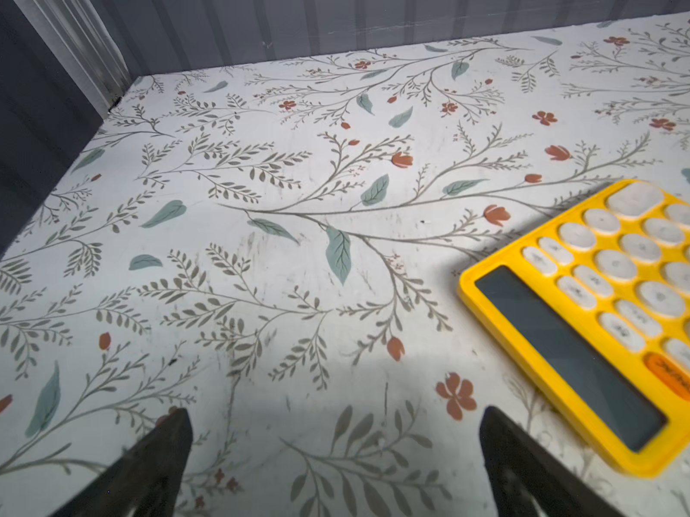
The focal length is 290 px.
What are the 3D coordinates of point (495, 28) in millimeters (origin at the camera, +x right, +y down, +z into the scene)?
(175, -252, 346)

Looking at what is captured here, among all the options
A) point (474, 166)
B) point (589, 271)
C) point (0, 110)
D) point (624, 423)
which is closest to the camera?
point (624, 423)

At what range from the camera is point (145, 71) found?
373 mm

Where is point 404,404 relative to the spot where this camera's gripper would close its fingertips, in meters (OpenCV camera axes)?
(0.030, 0.008, 0.033)

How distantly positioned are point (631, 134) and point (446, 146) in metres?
0.126

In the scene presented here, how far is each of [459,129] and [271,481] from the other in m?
0.242

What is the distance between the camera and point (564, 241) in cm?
14.9

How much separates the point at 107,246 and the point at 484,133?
28.1 cm

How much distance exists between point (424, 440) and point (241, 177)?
19.7 centimetres

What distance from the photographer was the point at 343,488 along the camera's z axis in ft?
0.373

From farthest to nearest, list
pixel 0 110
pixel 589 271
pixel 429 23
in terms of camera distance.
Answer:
pixel 429 23
pixel 0 110
pixel 589 271

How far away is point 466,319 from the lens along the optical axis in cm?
14.5

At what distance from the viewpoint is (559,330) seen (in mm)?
124

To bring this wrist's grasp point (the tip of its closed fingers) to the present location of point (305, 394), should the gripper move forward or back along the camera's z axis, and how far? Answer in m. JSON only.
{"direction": "forward", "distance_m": 0.039}

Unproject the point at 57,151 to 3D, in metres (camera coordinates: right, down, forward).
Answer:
(-0.311, -0.108, 0.302)

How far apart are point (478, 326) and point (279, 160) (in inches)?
6.94

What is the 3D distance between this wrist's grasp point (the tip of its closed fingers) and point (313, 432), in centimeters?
3.7

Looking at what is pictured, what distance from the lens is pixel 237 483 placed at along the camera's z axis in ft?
0.383

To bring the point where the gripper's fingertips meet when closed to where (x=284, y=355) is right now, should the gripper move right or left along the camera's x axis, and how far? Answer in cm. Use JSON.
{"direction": "left", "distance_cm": 2.6}

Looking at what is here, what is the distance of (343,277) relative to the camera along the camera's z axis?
0.165m

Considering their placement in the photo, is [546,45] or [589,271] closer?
[589,271]

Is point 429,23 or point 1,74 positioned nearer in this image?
point 1,74

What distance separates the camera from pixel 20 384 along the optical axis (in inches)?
5.68

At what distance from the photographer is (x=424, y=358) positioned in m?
0.136

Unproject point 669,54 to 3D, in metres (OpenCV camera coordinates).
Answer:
(0.282, -0.167, 0.264)

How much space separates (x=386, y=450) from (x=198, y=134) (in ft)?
0.884

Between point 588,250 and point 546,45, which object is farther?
point 546,45
